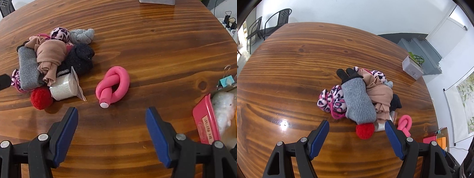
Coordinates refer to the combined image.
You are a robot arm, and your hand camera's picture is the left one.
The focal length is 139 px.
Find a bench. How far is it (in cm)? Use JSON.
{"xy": [159, 45], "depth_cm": 26.4}
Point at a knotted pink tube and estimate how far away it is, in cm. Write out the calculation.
Pixel: (113, 85)
Edge pixels: (102, 80), (124, 96)
Span in the image = sqrt((124 - 102)**2 + (96 - 80)**2) = 27 px
True span ~ 4.1 cm
Depth = focal length * true span / span in the image = 139 * 4.1 / 27 = 21.1 cm
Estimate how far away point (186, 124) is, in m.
0.175
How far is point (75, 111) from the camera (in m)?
0.112
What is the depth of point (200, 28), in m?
0.271
